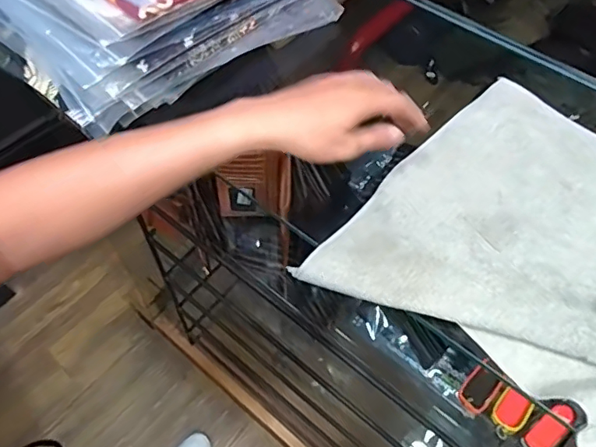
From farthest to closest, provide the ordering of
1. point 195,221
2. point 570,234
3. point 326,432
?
point 326,432, point 195,221, point 570,234

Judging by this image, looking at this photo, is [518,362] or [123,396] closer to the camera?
[518,362]

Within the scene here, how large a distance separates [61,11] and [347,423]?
1247 mm

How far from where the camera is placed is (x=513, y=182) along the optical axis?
0.520m

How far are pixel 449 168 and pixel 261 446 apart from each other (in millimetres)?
1183

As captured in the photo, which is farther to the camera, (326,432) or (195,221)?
(326,432)

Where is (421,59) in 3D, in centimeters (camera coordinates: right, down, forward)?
(55.9, -74.0, 227.5)

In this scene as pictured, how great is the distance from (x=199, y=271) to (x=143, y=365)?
44.1 cm

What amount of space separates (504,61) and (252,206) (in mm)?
1746

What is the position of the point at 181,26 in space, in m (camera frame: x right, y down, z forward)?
(-0.119, -0.203, 0.519)

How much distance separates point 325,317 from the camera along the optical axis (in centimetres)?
92.2

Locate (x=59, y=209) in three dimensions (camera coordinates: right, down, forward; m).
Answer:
(-0.180, -0.011, 0.393)

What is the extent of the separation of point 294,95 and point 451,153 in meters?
0.192

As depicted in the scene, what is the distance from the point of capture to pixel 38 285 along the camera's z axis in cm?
171.4

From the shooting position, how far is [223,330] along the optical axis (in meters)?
1.499

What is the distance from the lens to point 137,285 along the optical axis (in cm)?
165.5

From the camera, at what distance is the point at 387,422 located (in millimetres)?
1376

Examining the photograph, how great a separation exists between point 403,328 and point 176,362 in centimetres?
90.0

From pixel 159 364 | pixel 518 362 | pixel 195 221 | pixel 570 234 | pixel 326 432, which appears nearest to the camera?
pixel 518 362

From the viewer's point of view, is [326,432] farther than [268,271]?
Yes

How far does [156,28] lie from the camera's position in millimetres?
492

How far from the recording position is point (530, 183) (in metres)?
0.521

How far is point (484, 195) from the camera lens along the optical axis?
511 mm
